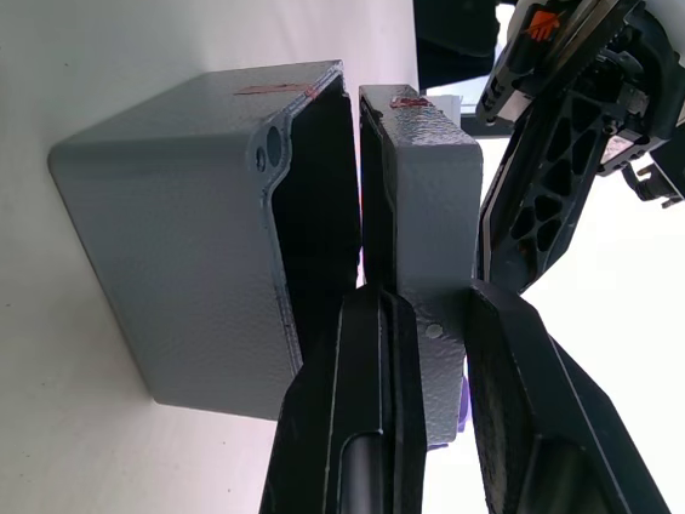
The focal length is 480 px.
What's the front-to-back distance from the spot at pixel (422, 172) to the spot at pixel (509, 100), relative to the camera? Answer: Something like 0.073 m.
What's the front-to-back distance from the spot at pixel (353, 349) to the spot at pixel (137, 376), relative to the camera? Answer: Something like 0.034 m.
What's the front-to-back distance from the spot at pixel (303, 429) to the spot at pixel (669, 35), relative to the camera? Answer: Something like 0.080 m.
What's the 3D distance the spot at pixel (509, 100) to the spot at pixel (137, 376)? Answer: The distance is about 0.136 m.
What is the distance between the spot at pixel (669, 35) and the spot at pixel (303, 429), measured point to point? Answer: Best guess: 0.157 m.
